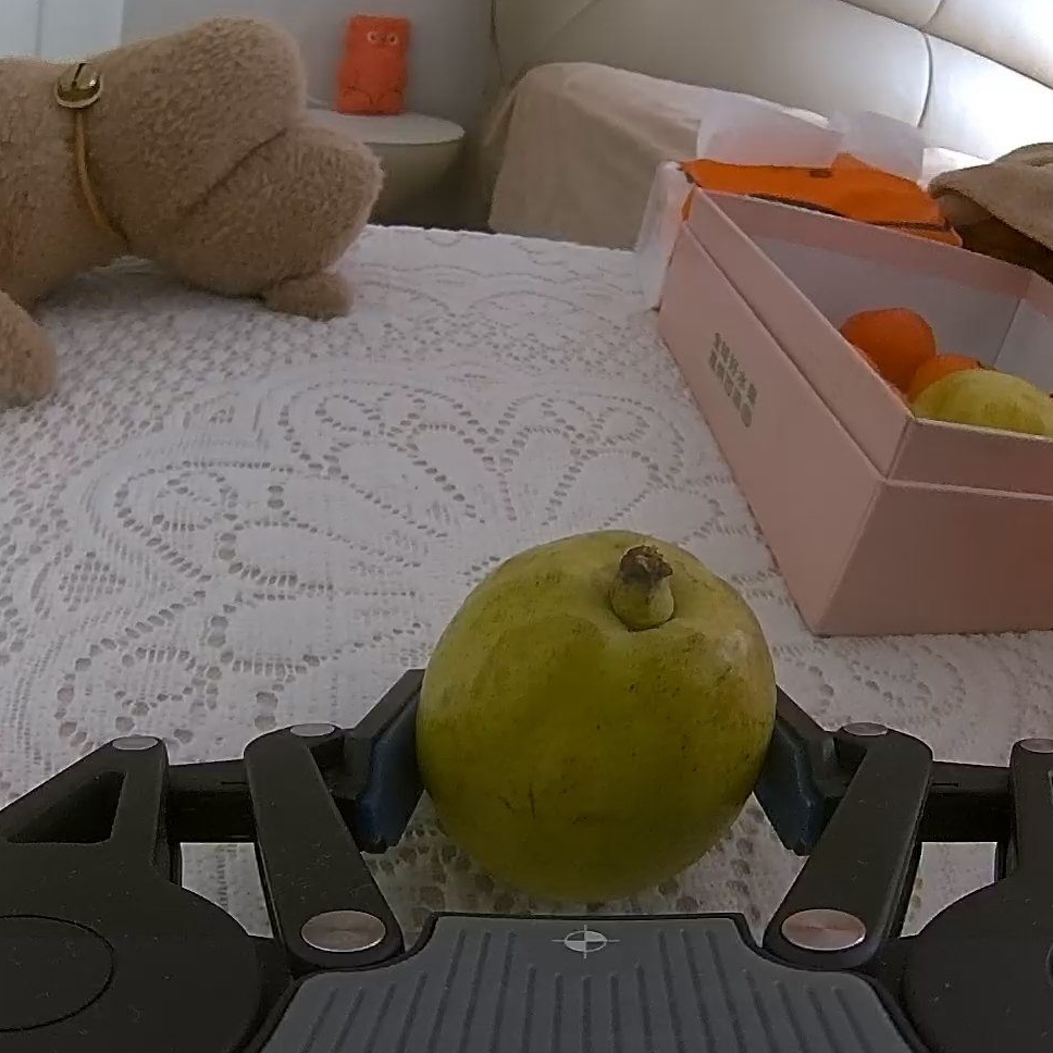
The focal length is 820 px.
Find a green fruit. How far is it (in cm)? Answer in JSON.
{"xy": [594, 710], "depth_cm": 9.7}
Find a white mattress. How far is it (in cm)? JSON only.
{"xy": [244, 519], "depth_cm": 20.0}
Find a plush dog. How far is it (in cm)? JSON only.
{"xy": [177, 150], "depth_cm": 24.5}
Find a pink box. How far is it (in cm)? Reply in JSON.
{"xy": [896, 523], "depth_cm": 18.8}
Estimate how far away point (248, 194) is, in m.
0.267
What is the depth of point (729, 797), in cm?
10.5
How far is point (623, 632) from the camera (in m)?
0.099
